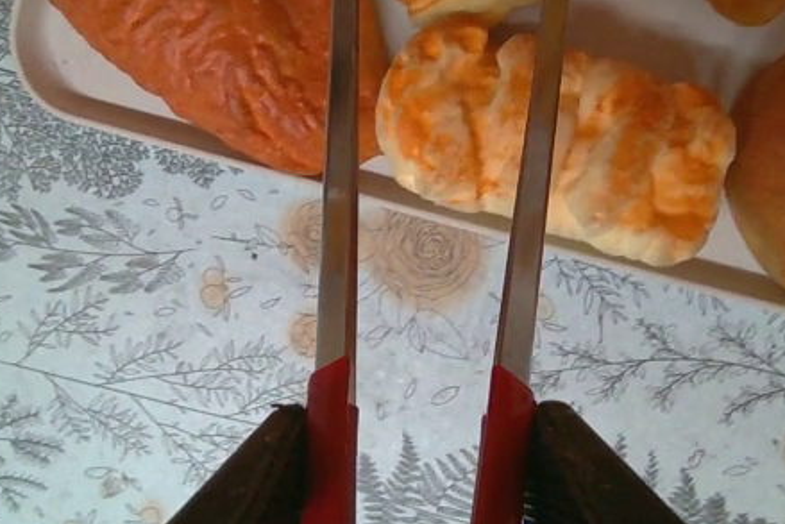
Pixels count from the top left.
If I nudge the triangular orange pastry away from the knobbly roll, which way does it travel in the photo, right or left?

Left

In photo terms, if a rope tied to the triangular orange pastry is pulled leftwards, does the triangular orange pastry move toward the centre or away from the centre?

Away from the centre

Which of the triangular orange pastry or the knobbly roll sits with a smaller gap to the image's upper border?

The triangular orange pastry

